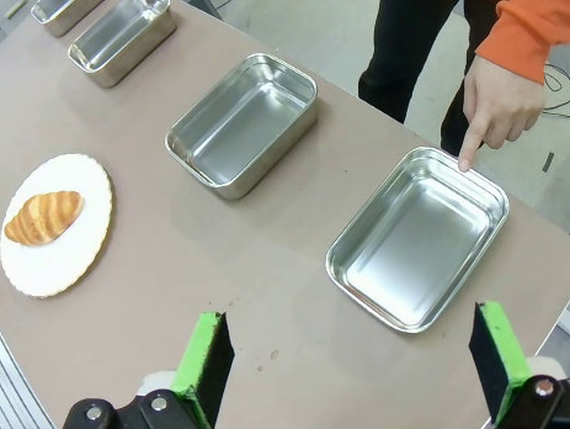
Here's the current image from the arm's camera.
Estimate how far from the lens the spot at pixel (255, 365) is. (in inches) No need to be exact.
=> It's roughly 18 in from the lens.
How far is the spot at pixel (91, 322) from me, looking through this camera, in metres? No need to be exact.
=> 0.53 m, roughly.
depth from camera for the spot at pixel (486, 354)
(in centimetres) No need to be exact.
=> Its depth is about 12 cm.
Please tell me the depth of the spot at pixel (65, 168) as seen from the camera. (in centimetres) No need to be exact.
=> Looks like 63 cm.
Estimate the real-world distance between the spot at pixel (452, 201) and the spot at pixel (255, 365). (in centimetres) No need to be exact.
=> Just about 29 cm.
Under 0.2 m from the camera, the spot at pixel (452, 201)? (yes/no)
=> no
